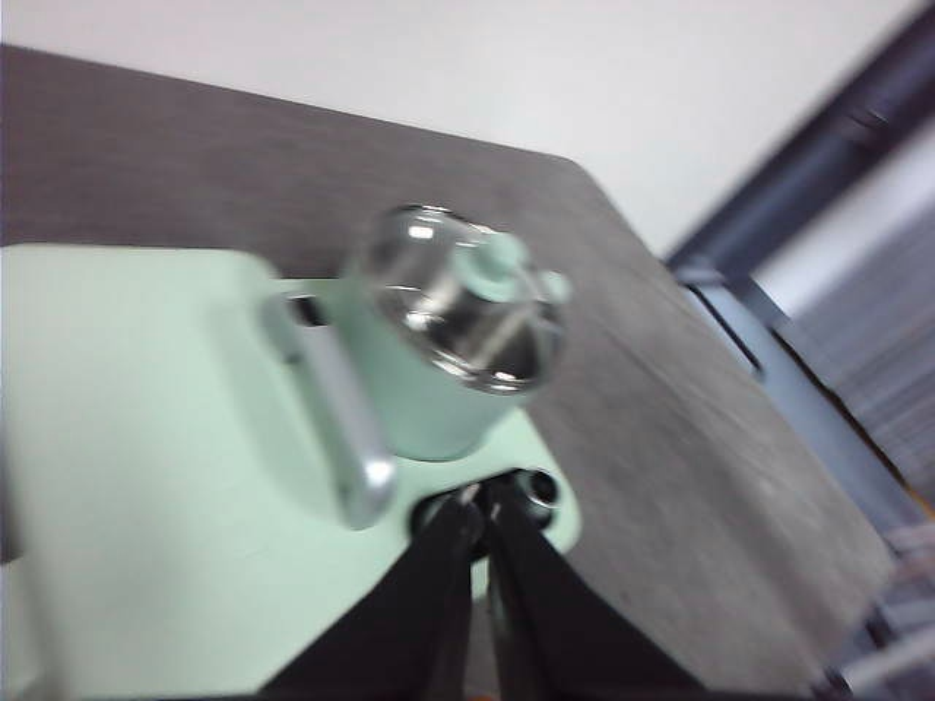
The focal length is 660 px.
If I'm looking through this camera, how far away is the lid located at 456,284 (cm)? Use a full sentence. Relative to the camera, the lid located at 456,284 sits at a depth of 42.0 centimetres.
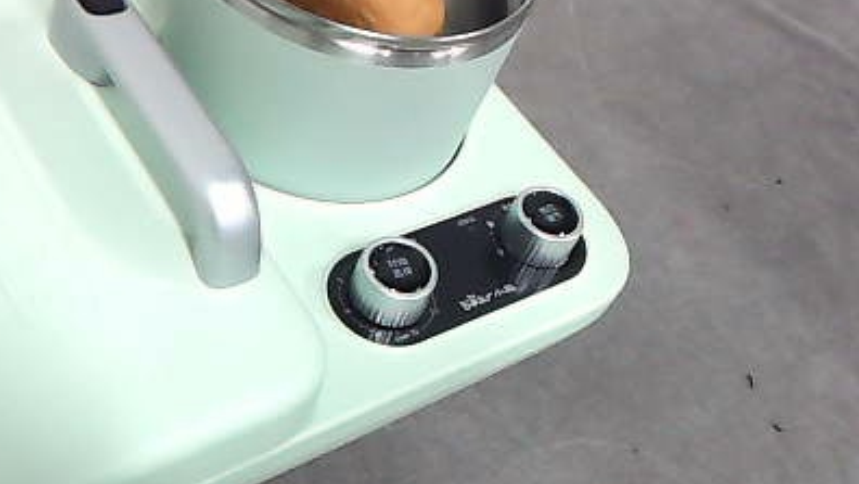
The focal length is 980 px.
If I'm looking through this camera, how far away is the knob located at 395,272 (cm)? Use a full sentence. Relative to the camera, the knob located at 395,272 sits at a depth of 40.3 centimetres.
